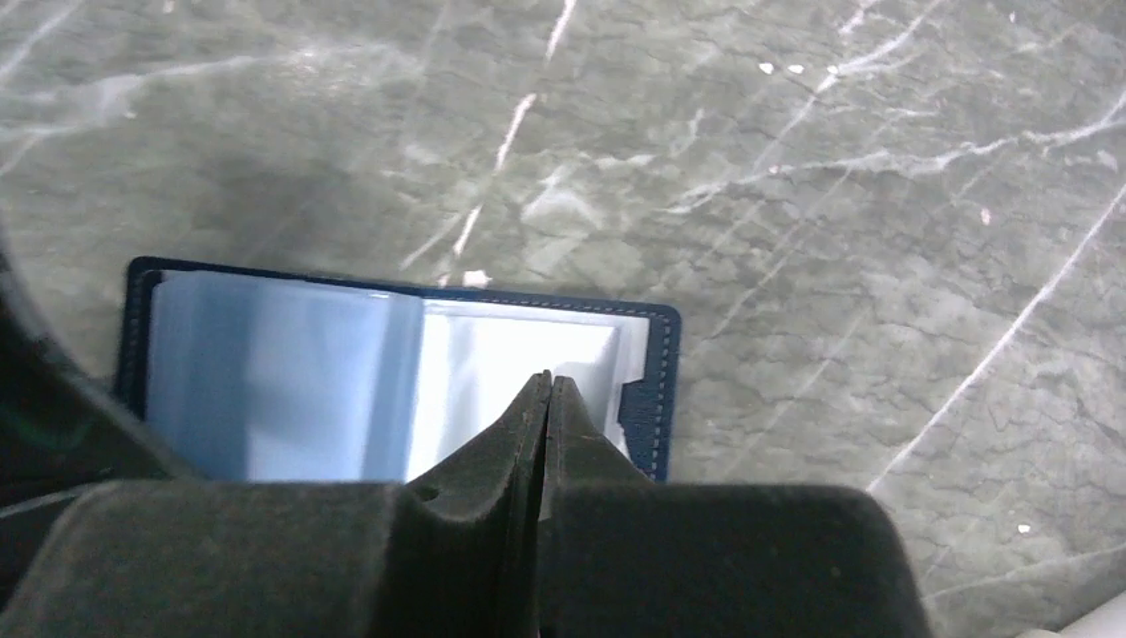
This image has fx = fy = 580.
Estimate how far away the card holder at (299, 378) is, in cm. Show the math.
Actual size: about 16.1 cm
Edges: (118, 361), (672, 413)
Size in the image = sqrt((672 - 118)^2 + (413 - 361)^2) = 556 px
Depth = focal length * actual size / size in the image = 580 * 16.1 / 556 = 16.8 cm
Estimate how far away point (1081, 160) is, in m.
0.206
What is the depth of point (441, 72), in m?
0.183
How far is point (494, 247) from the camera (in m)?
0.181
